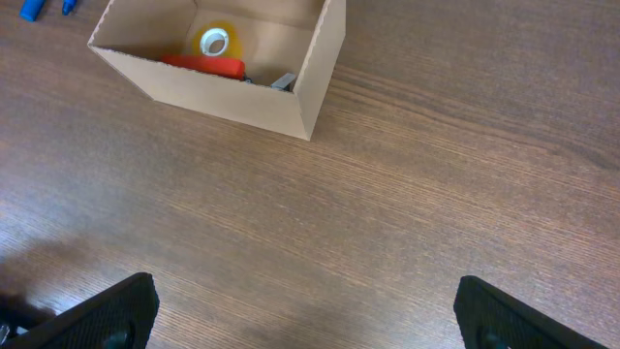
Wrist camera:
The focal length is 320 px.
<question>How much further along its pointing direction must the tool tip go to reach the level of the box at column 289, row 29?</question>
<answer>33.0 cm.</answer>
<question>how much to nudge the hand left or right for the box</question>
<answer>Left 2.3 cm.</answer>
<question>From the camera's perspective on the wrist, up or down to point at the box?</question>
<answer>Up.</answer>
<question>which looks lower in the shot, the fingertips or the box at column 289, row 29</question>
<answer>The fingertips.</answer>
